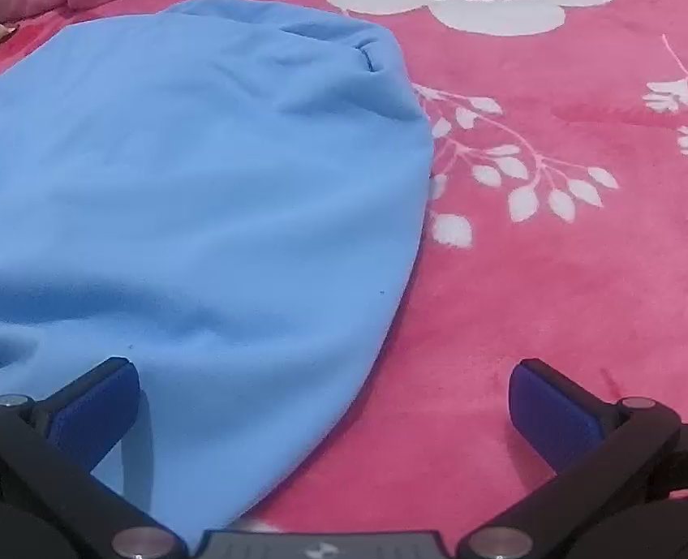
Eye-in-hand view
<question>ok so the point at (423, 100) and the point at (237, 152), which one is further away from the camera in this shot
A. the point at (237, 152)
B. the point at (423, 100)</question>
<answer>B</answer>
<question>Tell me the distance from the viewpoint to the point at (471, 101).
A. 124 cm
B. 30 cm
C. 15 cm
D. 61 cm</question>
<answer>B</answer>
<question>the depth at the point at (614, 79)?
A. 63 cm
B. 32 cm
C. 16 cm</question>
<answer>B</answer>
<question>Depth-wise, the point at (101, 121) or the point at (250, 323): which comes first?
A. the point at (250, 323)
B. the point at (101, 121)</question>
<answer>A</answer>
